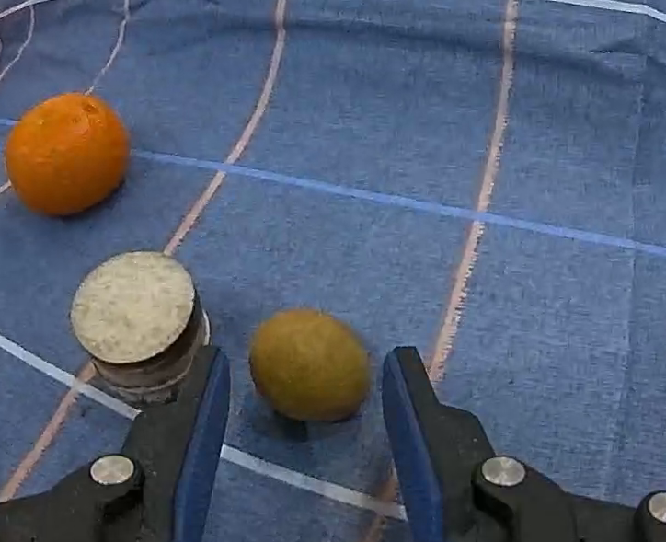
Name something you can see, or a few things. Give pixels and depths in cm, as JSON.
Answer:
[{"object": "pale round lid", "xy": [137, 332], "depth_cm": 12.6}, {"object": "orange", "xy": [66, 153], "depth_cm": 17.2}, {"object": "small yellow-green fruit", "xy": [309, 366], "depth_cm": 11.8}, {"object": "tablecloth", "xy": [476, 98], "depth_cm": 18.7}]

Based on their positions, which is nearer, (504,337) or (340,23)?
(504,337)

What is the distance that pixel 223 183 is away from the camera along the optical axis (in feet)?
0.63

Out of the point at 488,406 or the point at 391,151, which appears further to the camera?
the point at 391,151

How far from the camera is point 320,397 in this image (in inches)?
4.72

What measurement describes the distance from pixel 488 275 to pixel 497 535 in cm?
9.5

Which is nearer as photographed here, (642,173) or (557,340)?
(557,340)

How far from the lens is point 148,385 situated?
0.430 ft

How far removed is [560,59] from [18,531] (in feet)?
0.65

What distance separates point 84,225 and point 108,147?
2.9 centimetres

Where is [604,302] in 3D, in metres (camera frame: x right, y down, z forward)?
(0.077, 0.010, 0.147)

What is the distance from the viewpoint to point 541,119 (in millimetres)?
180

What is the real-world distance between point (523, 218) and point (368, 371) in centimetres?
7.4

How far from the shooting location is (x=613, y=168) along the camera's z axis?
17.1cm

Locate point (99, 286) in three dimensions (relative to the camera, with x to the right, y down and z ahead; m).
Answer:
(-0.058, 0.005, 0.133)

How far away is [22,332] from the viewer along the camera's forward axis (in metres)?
0.16

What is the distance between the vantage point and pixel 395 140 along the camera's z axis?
0.19m

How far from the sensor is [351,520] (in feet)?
0.40
